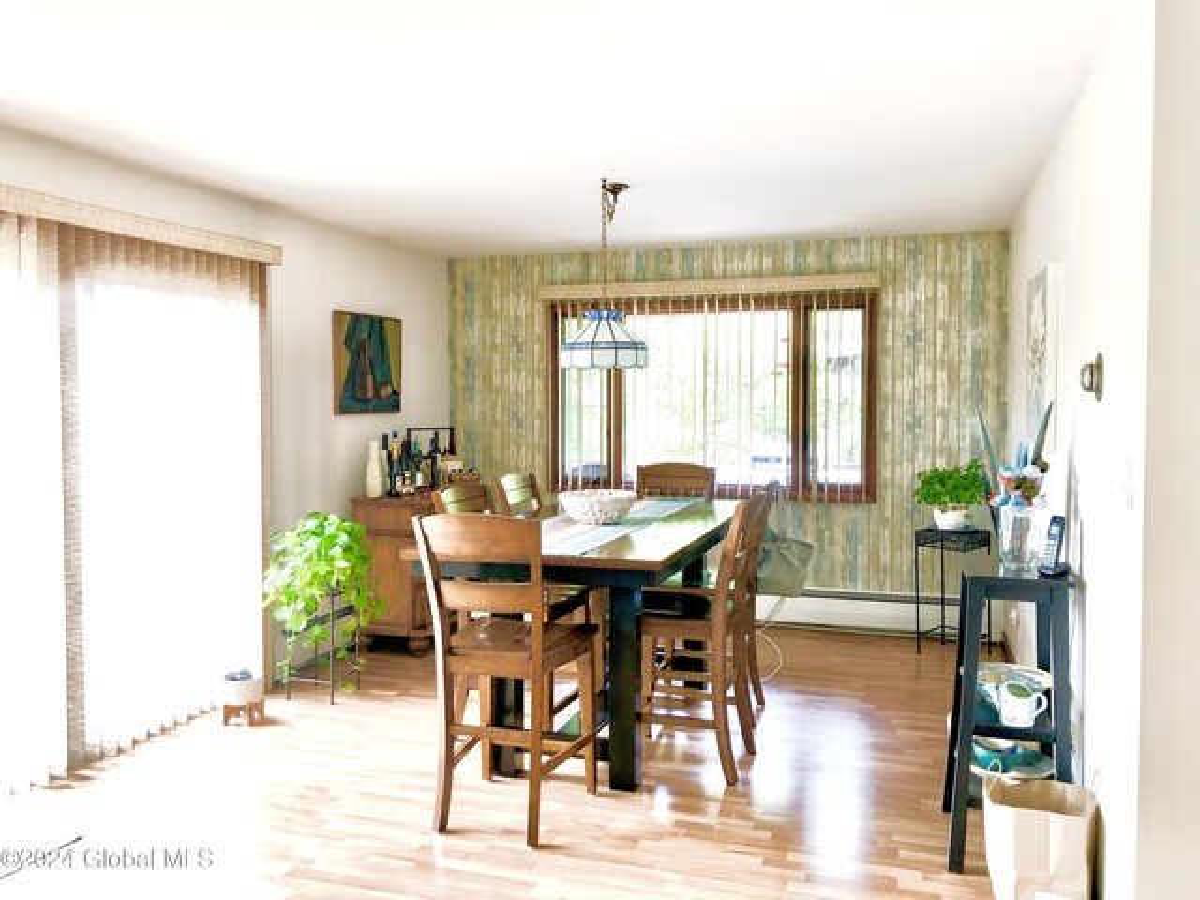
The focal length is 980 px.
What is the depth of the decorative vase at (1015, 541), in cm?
314.3
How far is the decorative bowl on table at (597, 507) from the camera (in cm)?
418.8
